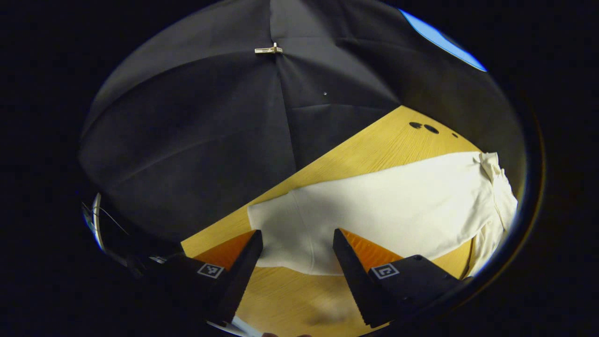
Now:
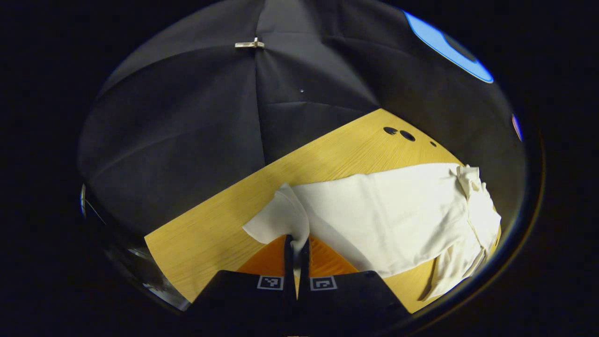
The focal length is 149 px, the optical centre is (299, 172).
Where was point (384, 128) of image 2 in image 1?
[410, 123]
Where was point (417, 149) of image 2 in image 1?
[441, 140]
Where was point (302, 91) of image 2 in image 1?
[325, 93]
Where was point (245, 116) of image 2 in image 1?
[273, 120]
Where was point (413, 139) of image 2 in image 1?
[437, 132]
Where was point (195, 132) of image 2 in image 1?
[225, 138]
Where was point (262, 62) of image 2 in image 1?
[283, 67]
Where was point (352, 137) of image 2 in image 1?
[384, 133]
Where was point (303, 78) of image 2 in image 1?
[325, 81]
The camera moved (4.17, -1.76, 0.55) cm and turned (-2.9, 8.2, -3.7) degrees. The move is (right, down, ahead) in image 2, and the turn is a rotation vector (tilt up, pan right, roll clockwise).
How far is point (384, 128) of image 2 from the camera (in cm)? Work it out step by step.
In image 1: (410, 123)
Lens distortion: too large to triangulate
Depth ≈ 34.9 cm
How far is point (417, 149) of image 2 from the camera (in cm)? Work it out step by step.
In image 1: (441, 140)
Lens distortion: too large to triangulate
Depth ≈ 30.0 cm
